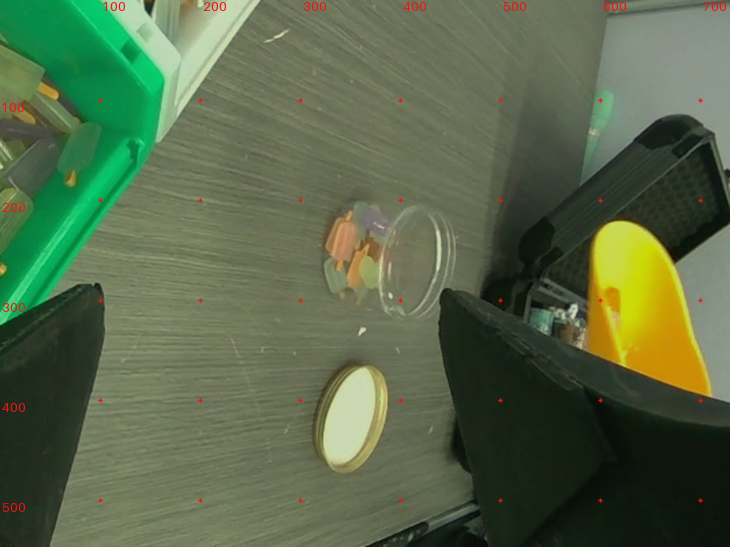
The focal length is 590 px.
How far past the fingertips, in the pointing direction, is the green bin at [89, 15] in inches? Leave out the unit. 3.8
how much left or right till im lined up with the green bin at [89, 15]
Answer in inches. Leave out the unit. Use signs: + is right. -2.4
